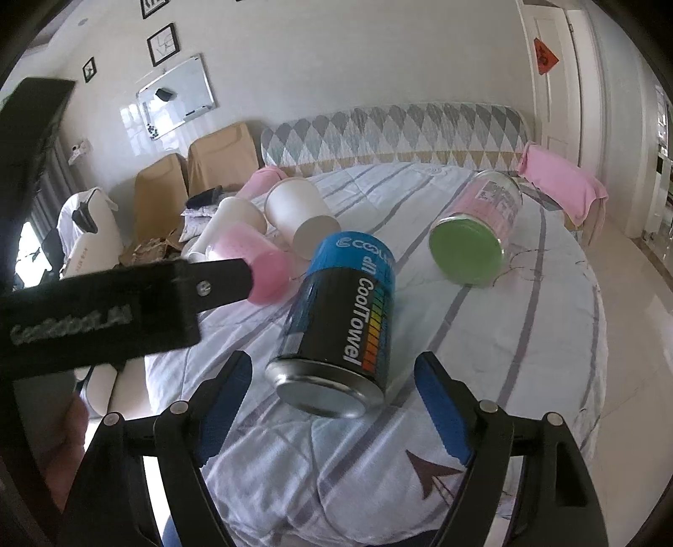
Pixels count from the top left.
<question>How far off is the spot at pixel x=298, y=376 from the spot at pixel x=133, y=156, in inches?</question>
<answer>I get 84.6 in.</answer>
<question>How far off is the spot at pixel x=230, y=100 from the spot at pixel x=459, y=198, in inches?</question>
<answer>I get 62.0 in.</answer>
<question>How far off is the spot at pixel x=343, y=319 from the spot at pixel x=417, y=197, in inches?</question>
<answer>I get 10.3 in.</answer>
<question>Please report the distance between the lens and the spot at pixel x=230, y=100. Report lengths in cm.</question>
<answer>The camera is 114.9 cm from the spot at pixel x=230, y=100.</answer>
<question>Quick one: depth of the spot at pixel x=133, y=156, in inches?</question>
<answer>Around 51.9 in.</answer>
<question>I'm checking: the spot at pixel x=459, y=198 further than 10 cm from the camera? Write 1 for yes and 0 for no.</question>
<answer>1</answer>
